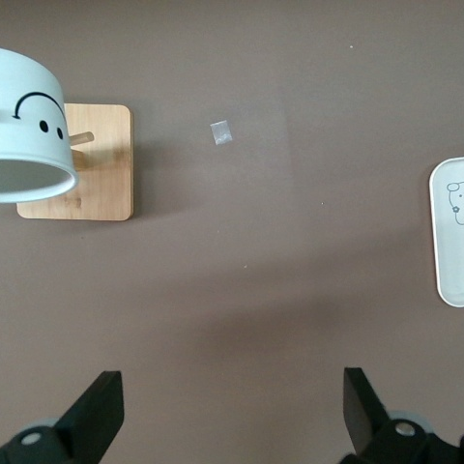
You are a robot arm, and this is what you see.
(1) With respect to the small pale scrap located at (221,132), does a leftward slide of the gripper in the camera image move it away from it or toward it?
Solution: toward it
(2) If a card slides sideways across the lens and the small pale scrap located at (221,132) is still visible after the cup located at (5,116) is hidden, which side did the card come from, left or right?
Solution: left
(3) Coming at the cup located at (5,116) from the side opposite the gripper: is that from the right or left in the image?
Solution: left
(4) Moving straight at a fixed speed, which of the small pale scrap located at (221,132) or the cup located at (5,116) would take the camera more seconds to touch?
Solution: the small pale scrap
